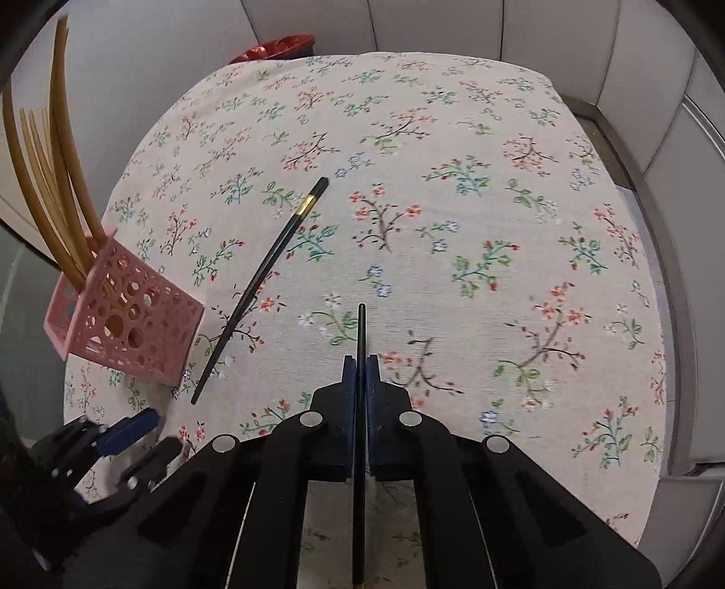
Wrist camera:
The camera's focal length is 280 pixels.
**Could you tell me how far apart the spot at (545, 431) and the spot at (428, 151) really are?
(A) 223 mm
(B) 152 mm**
(A) 223 mm

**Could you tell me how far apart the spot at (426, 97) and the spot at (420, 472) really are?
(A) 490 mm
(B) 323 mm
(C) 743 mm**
(B) 323 mm

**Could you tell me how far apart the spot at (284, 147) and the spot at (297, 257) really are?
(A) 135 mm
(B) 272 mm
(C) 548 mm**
(A) 135 mm

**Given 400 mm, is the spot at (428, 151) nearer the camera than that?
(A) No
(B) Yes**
(B) Yes

